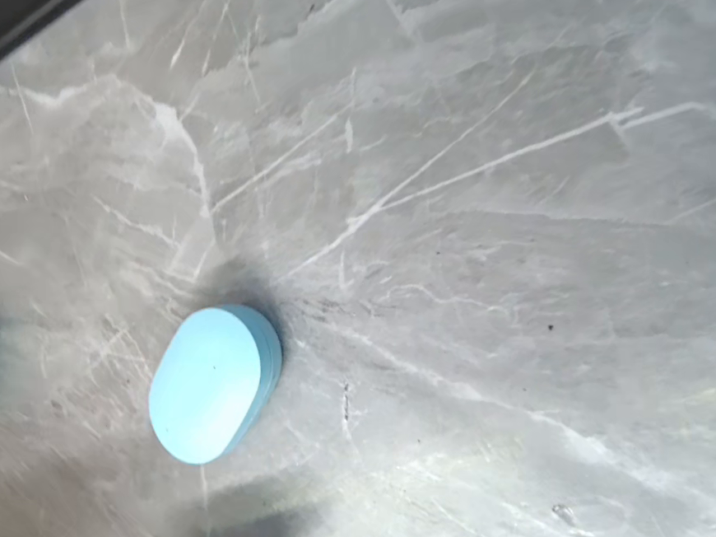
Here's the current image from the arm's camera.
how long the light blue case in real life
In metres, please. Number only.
0.062
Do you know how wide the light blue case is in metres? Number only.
0.042
